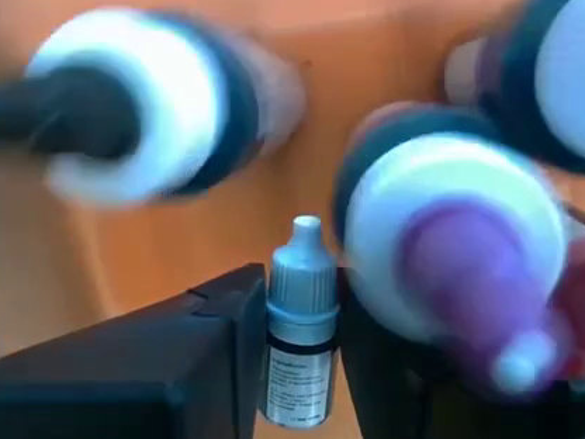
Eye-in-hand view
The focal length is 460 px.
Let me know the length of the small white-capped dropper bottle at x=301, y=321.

4.6 cm.

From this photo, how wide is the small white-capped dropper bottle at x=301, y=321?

1.4 cm.

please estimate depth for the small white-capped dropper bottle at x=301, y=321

9.2 cm.

